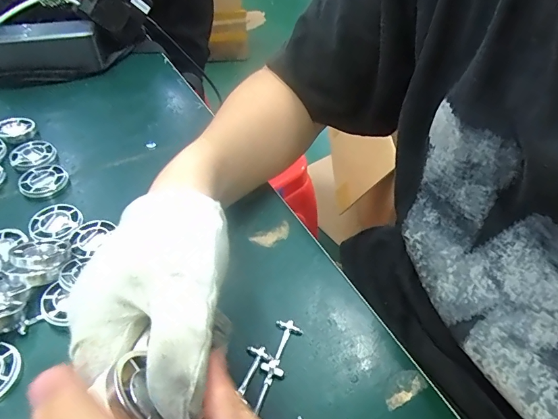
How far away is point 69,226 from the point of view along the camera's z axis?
317mm

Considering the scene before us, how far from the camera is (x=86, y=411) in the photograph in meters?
0.112

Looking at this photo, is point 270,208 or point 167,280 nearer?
point 167,280

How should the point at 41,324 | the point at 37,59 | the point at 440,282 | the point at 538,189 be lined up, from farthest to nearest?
the point at 37,59 → the point at 440,282 → the point at 41,324 → the point at 538,189

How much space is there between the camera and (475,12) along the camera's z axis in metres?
0.239

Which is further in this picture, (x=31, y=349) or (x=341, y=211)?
(x=341, y=211)

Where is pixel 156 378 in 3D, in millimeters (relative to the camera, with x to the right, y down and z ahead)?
(-45, 62, 146)

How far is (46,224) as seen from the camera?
319mm

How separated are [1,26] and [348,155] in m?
0.768

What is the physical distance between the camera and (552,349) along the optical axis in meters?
0.274

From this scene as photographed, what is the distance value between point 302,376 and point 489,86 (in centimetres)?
21.3

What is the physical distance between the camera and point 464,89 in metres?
0.254

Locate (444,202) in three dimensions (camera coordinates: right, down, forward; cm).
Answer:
(13.3, -0.6, 31.5)

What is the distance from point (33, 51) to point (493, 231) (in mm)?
540

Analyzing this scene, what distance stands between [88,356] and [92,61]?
17.95 inches

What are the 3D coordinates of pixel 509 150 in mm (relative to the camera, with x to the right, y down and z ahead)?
(147, -38, 252)

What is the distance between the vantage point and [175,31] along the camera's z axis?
90.3cm

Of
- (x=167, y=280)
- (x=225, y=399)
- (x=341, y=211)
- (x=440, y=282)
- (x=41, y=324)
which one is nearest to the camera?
(x=225, y=399)

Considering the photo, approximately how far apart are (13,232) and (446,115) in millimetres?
336

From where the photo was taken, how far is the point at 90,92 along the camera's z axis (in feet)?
1.614

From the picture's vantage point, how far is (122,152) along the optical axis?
15.71 inches
